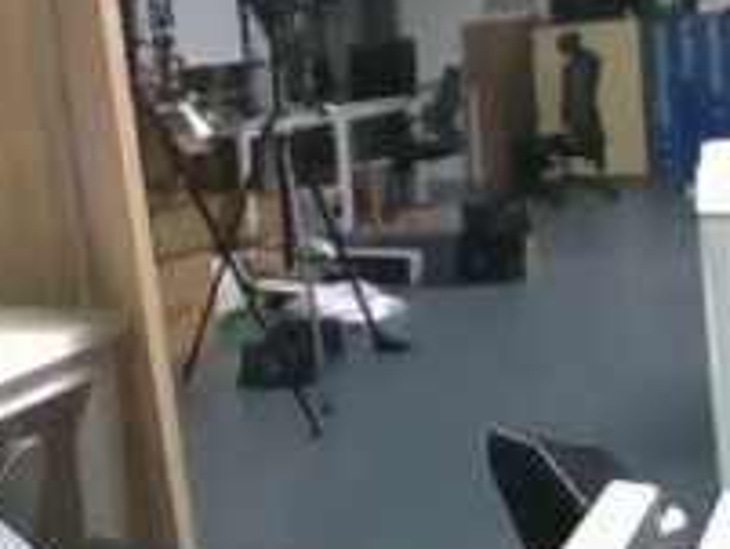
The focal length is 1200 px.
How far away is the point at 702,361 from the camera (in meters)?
3.854

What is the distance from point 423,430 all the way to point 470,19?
524.7 cm

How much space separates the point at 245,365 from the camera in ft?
13.594

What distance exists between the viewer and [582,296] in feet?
15.860

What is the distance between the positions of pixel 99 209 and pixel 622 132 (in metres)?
6.603

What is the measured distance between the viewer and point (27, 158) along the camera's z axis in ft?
5.475

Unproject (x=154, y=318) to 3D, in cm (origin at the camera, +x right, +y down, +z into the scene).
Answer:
(-22.3, 4.5, 124.9)

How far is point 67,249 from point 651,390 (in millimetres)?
2320

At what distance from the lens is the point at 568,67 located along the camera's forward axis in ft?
25.332

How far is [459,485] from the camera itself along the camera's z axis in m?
2.969

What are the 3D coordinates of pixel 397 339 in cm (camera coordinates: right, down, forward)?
(10.5, 23.1, 444.3)

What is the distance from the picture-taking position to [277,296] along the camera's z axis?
458.7cm

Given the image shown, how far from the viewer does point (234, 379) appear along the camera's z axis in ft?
13.485

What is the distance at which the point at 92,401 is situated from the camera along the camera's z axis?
137.0 centimetres

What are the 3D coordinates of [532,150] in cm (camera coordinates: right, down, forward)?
(104.7, -80.3, 782.5)
